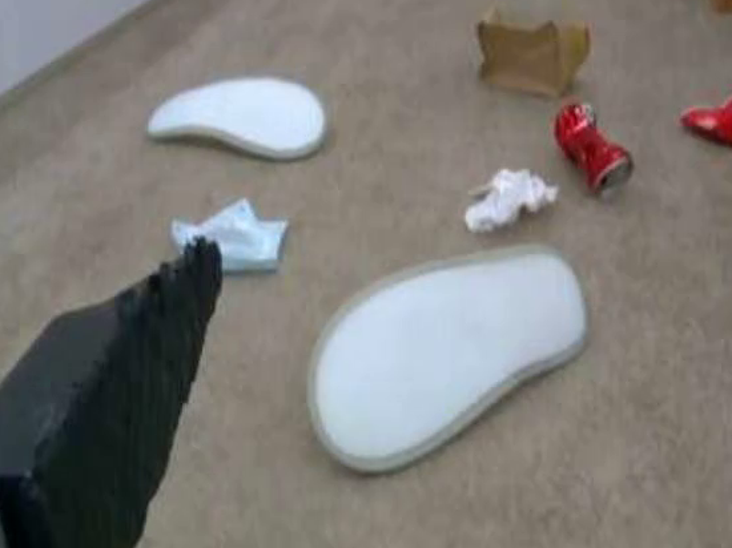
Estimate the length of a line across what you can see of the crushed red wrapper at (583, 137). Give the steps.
Real span ~ 11.1 cm
Opposite edges: (562, 108), (617, 182)
Span in pixels = sqrt((617 - 562)**2 + (182 - 108)**2) = 92 px
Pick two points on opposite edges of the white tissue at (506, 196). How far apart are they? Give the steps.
Real span ~ 10.5 cm
Opposite edges: (464, 216), (543, 179)
Span in pixels = sqrt((543 - 464)**2 + (216 - 179)**2) = 87 px
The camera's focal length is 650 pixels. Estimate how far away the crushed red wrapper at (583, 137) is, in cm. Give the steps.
Depth = focal length * real span / span in pixels = 650 * 11.1 / 92 = 78.4 cm
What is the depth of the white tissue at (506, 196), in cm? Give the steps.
Depth = focal length * real span / span in pixels = 650 * 10.5 / 87 = 78.4 cm
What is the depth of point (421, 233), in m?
0.755
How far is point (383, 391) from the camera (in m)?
0.518
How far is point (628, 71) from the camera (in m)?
1.093
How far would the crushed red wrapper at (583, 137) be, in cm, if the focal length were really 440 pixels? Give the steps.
Depth = focal length * real span / span in pixels = 440 * 11.1 / 92 = 53.1 cm
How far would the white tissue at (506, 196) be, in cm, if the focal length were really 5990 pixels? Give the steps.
Depth = focal length * real span / span in pixels = 5990 * 10.5 / 87 = 722.9 cm
